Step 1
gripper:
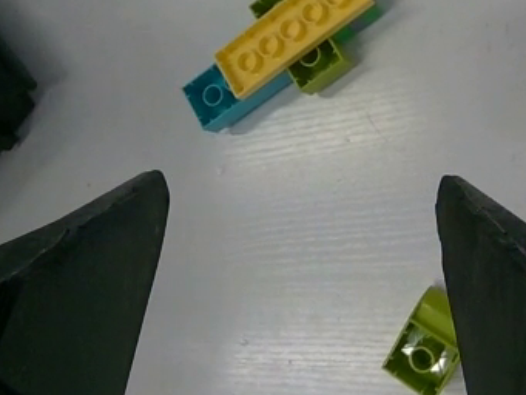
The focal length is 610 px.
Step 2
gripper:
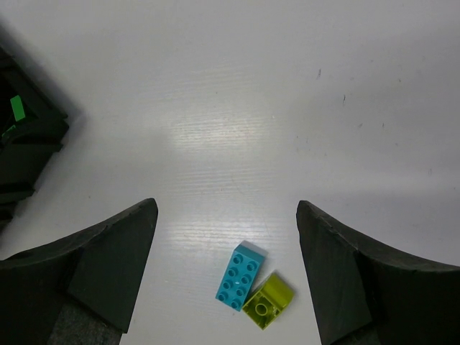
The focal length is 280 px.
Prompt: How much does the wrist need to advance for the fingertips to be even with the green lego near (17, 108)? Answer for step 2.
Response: 21.7 centimeters forward.

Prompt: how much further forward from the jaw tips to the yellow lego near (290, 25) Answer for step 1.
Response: Looks like 18.1 centimeters.

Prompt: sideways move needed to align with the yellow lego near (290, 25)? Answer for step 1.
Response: Roughly 1.4 centimeters left for the yellow lego near (290, 25).

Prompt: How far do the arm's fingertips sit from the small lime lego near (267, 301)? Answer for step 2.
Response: roughly 19.7 centimeters

